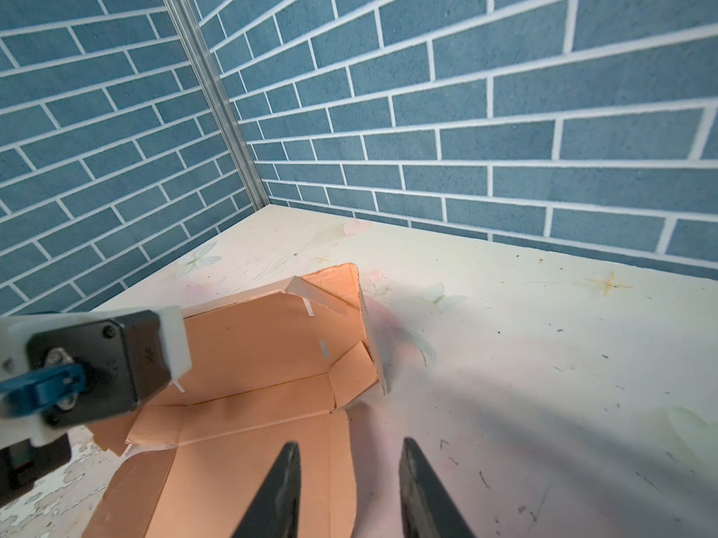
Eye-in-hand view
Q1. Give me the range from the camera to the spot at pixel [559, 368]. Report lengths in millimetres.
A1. Around 238 mm

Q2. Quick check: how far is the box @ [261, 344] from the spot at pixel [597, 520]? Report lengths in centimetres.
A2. Around 24 cm

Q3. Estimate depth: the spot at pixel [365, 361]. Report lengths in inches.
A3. Around 10 in

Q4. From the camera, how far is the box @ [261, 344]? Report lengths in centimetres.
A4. Around 25 cm

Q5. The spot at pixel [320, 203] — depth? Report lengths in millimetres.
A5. Around 622 mm

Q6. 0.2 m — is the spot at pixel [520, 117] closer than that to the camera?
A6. No

